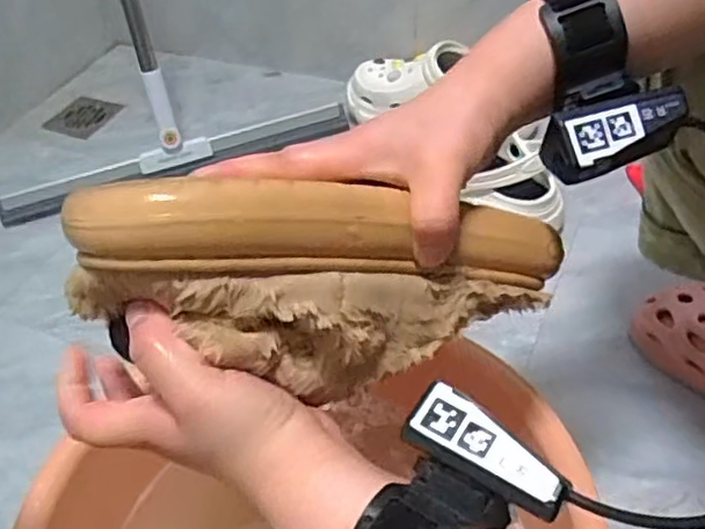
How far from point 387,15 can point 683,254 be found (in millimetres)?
639

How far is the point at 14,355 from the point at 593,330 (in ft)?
2.076

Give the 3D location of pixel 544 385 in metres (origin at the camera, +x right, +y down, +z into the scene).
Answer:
(0.188, 0.119, 0.684)

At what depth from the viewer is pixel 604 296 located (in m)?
0.759

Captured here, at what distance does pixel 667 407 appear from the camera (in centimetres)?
66.9

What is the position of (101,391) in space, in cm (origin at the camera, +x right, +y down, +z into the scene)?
(-14.2, 7.2, 39.6)

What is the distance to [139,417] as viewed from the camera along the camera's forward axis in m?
0.323

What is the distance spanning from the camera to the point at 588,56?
0.342 meters

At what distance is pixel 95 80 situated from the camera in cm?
124.0

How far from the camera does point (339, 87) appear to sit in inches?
44.69

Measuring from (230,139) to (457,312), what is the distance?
701 millimetres

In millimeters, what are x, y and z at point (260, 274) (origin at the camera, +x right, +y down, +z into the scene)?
(-39, 4, 298)

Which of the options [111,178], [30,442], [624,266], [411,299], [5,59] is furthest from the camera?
[5,59]

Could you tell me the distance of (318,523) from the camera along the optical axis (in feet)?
0.906

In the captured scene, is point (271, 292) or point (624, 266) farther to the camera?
point (624, 266)

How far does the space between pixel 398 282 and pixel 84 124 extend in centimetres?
97.0

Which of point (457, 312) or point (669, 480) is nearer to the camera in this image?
point (457, 312)

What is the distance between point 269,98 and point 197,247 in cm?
91.1

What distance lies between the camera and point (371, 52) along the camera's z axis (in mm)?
1122

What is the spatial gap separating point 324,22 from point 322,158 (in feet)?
2.619

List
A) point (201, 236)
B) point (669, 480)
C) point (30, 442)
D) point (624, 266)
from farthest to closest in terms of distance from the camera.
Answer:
point (624, 266), point (30, 442), point (669, 480), point (201, 236)

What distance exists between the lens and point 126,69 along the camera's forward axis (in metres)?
1.253

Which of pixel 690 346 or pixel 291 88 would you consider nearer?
pixel 690 346
